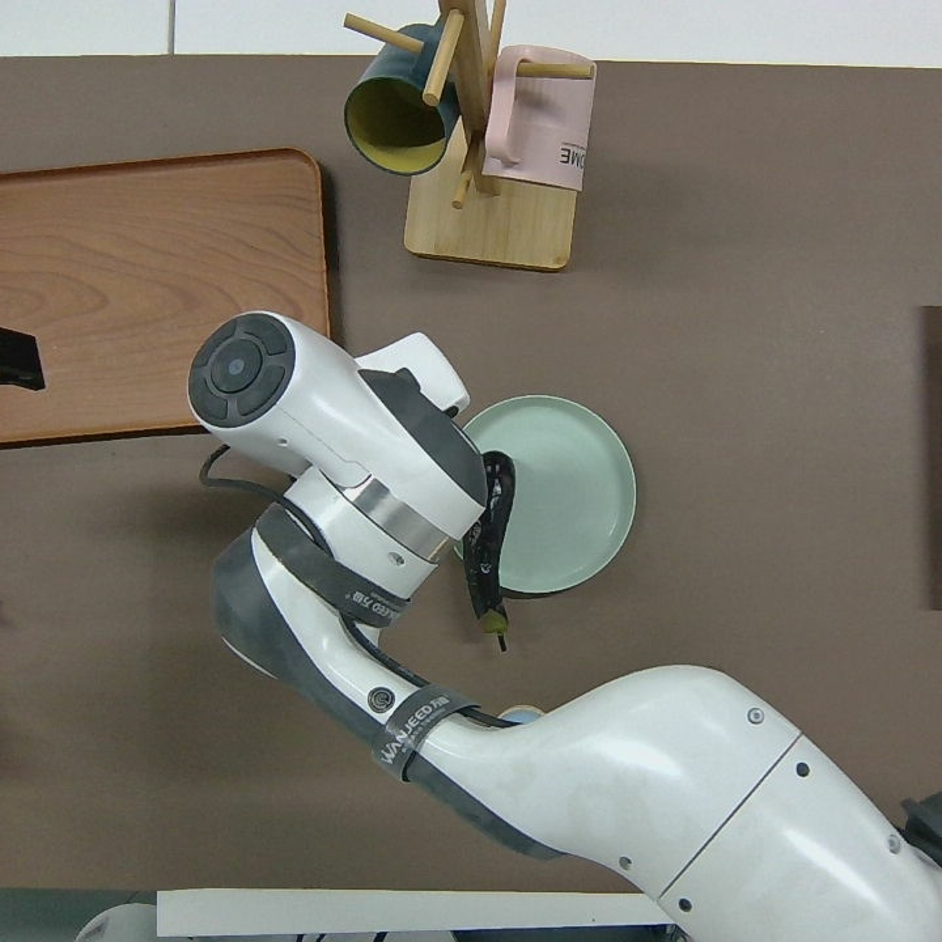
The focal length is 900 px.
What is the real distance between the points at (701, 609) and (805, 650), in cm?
10.4
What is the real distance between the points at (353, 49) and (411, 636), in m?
0.574
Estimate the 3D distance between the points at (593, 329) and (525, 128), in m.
0.232
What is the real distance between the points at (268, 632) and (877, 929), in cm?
32.4
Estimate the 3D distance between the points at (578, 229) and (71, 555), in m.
0.573
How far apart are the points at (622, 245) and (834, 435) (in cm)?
27.4
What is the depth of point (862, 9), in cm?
89.4
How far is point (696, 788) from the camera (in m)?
0.400
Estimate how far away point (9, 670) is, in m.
0.831
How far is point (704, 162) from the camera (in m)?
0.882
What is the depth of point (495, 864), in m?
0.817
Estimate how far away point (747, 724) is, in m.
0.416
